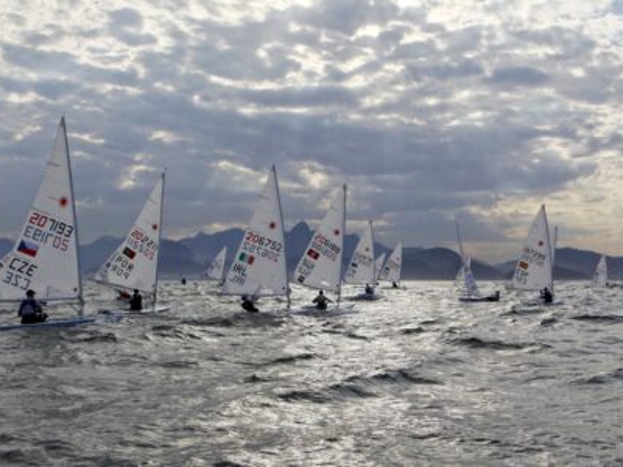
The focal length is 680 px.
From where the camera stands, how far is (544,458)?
9223 mm

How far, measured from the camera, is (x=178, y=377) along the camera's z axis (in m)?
15.9

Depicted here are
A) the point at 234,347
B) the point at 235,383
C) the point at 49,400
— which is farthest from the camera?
the point at 234,347

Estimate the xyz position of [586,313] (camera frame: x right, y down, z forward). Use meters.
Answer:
(15.94, 4.65, 39.12)

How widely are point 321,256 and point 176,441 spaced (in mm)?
27811

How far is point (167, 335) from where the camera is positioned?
25261mm

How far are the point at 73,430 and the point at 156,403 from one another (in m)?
2.35

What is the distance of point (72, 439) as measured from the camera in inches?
393

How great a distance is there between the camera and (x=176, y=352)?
2058cm

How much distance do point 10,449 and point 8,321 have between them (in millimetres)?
23751

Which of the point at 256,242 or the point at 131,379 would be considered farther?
the point at 256,242

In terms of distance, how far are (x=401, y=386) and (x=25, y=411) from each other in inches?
304

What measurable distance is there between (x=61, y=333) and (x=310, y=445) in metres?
16.6

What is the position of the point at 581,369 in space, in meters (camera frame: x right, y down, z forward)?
(6.96, 3.51, 17.37)

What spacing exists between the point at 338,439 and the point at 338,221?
91.4 ft

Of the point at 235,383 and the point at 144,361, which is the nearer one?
the point at 235,383

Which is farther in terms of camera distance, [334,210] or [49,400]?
[334,210]

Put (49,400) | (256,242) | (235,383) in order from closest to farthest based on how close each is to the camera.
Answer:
(49,400) < (235,383) < (256,242)

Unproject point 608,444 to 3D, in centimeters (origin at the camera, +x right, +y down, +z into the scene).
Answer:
(434, 308, 985)

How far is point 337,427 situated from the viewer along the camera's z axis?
36.9 ft

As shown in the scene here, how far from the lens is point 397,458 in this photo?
30.6ft

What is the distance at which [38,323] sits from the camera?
25.2 m

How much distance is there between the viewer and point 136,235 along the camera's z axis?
112 feet
